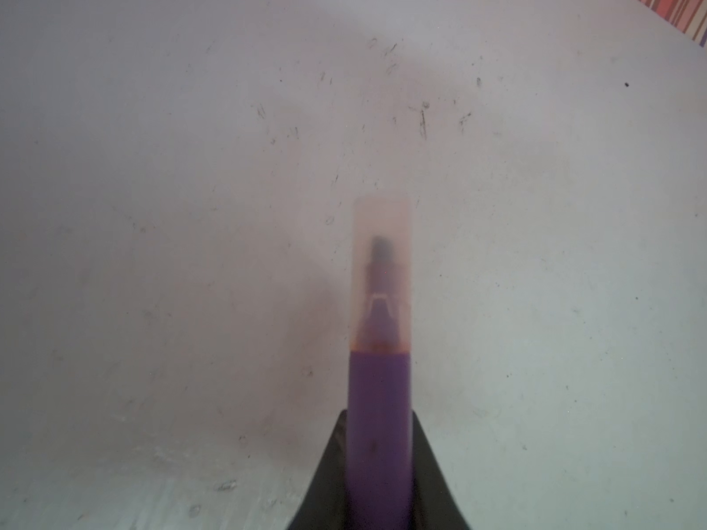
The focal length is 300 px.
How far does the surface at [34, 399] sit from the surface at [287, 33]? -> 181 mm
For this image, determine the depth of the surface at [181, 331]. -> 124 mm
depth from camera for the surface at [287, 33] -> 158 mm
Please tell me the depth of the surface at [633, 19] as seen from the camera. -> 229 mm
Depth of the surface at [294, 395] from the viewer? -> 128 mm
